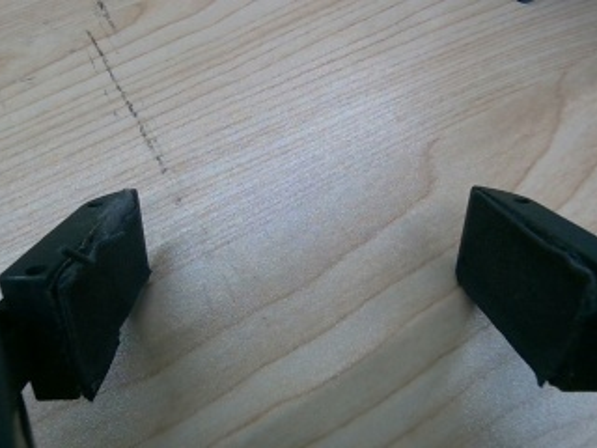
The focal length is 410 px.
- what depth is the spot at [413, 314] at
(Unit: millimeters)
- 103 millimeters
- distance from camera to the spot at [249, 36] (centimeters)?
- 14.1 centimeters
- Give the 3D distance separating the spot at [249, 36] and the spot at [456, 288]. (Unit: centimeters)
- 10.7 centimeters
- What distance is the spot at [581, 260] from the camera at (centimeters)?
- 6.3 centimeters
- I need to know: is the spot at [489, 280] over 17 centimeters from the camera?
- nope
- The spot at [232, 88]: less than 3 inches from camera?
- nope
